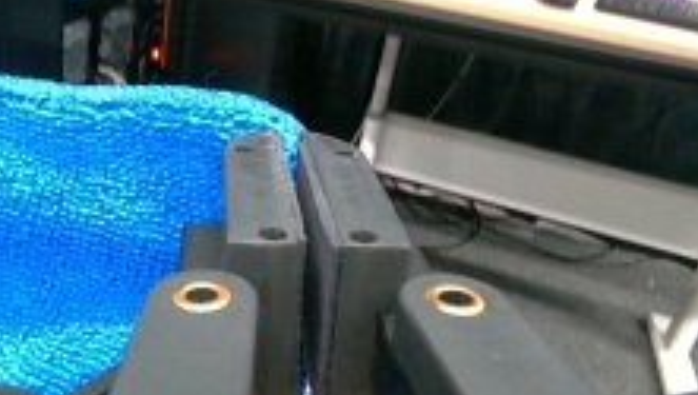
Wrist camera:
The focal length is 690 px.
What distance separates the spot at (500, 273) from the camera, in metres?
Roughly 1.801 metres from the viewpoint.
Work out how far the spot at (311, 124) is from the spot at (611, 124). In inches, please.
Around 30.3 inches, point to point.
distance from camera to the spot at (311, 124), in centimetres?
I'd say 196.9 centimetres.
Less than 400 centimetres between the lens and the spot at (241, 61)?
Yes
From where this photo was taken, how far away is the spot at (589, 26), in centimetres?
Maybe 103.0 centimetres.
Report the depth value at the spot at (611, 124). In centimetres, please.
I'd estimate 185.5 centimetres.
